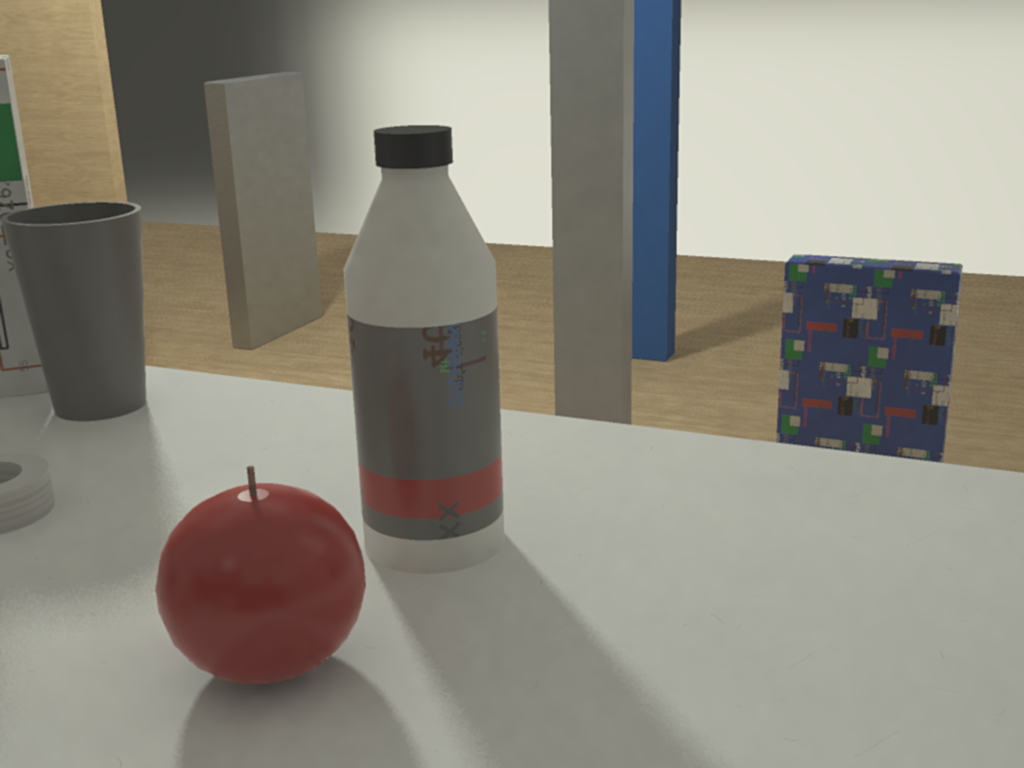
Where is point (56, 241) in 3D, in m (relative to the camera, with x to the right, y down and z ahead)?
(-0.240, -0.075, 0.611)

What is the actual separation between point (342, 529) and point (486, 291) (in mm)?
113

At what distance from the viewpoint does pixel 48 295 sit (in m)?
0.62

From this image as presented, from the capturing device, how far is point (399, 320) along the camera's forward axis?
438 mm

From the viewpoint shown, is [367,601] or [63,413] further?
[63,413]

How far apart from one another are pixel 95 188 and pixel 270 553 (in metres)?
3.08

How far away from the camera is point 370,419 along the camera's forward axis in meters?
0.46

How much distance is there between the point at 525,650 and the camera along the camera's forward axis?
1.361 ft

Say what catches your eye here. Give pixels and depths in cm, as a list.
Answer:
- cup (84,303): 62.7 cm

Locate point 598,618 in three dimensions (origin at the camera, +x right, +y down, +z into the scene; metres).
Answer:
(0.032, 0.088, 0.435)

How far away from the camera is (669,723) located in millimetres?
372

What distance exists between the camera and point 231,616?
36.6cm

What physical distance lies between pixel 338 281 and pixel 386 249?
14.587ft

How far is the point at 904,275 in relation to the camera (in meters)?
2.25

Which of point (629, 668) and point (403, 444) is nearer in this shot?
point (629, 668)

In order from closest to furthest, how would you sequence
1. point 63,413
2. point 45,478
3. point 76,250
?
point 45,478 < point 76,250 < point 63,413

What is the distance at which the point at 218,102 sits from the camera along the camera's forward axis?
3.66 m

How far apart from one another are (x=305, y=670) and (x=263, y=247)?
3.64m
